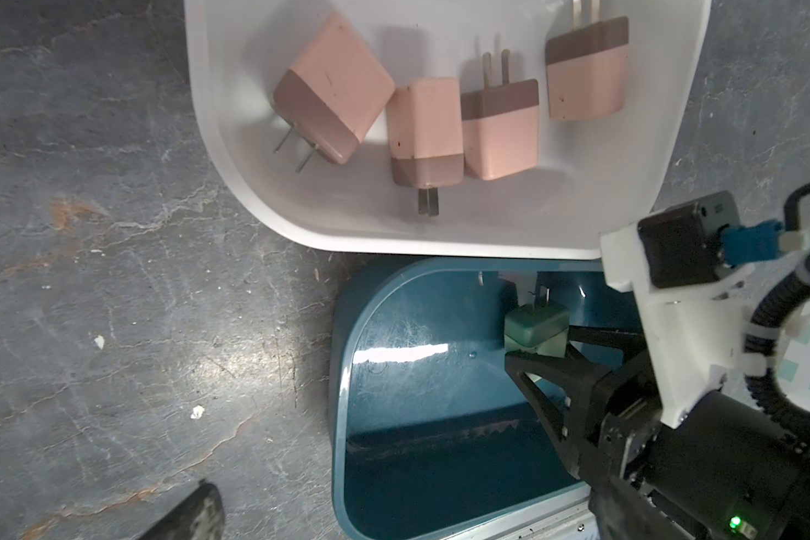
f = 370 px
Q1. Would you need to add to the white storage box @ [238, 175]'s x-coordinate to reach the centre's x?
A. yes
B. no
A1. A. yes

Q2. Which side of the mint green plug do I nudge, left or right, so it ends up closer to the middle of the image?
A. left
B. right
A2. B. right

